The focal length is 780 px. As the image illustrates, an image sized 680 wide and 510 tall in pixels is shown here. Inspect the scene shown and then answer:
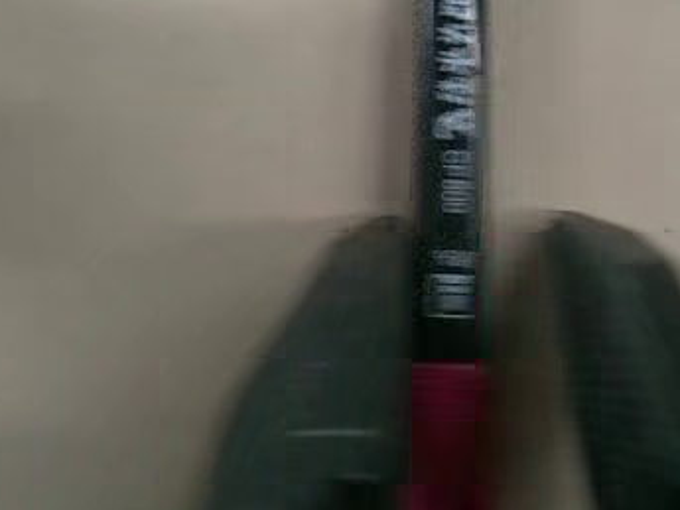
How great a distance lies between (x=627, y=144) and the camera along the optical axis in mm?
99

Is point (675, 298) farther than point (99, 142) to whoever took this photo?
No

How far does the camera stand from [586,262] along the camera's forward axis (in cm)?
8.4

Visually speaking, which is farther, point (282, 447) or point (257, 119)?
point (257, 119)

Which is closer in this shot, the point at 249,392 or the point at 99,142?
the point at 249,392

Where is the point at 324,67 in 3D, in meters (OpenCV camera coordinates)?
(-0.002, -0.025, 0.103)

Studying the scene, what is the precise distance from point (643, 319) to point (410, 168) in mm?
39

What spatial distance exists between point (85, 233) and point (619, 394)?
0.07 metres

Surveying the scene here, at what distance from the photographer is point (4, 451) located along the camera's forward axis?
95 millimetres

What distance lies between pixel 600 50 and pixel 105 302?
7.2 centimetres

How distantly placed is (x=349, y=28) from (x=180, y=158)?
2.8 centimetres

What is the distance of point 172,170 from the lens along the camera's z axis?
0.10 m

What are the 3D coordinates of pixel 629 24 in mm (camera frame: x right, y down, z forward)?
(39, -31, 101)

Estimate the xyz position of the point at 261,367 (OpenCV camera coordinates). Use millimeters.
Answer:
(-7, 10, 73)

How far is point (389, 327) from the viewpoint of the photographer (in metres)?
0.08

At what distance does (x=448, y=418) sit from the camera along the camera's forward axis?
0.09 m

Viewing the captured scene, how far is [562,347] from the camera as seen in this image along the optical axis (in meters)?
0.09

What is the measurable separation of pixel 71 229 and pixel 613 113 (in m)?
0.07

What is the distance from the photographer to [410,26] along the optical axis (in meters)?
0.10

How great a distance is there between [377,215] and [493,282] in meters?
0.02

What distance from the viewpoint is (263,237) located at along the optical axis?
10.0cm
